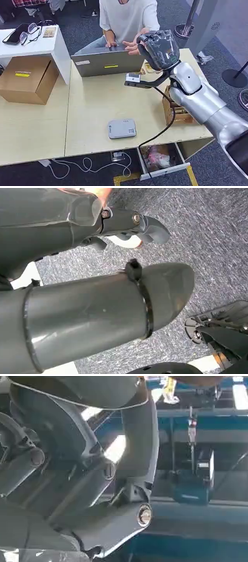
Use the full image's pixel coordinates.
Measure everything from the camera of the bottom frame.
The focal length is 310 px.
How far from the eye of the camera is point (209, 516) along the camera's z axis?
2.080 m

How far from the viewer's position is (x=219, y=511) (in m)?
2.039

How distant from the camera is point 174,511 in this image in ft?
7.110

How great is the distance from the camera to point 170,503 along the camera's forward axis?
2.158 m
